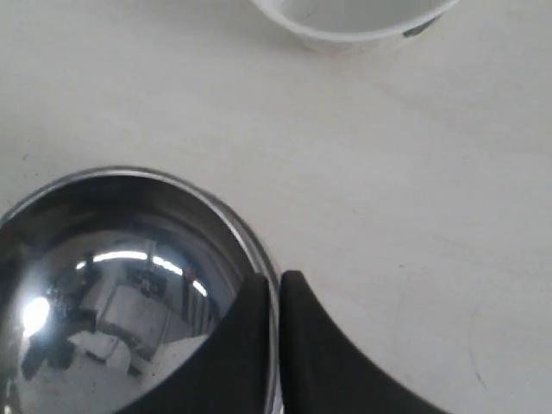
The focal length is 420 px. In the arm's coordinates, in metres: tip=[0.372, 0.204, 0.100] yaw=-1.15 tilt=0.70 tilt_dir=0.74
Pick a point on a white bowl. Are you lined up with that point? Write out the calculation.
White bowl: at (329, 25)
Spot straight below the gripper: (322, 312)
Offset right in the picture ≈ 0.007 m
Offset up in the picture ≈ 0.175 m
Picture right, in the arm's axes = (cos(yaw), sin(yaw)) = (cos(-1.15), sin(-1.15)) = (0.408, -0.913)
Picture up, in the arm's axes = (-sin(yaw), cos(yaw)) = (0.913, 0.408)
Move = offset right · picture right + offset up · picture up = 0.007 · (0.408, -0.913) + 0.175 · (0.913, 0.408) = (0.163, 0.065) m
Target = tip + move = (0.372, 0.204) + (0.163, 0.065) = (0.535, 0.269) m
Distance to move = √(0.163² + 0.065²) = 0.175 m
Lined up (within 0.02 m)? 0.175 ≥ 0.02, so no
